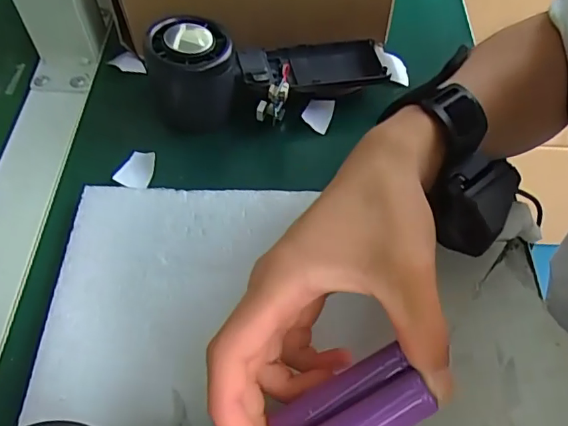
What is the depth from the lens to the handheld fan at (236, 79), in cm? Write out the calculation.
Opposite edges: (147, 73), (389, 75)
Actual span parallel to the image plane ≈ 16.6 cm
Apparent span = √((389 - 147)² + (75 - 73)²) = 242 px
Focal length ≈ 510 px
Depth = focal length × actual span / apparent span = 510 × 16.6 / 242 = 35.0 cm
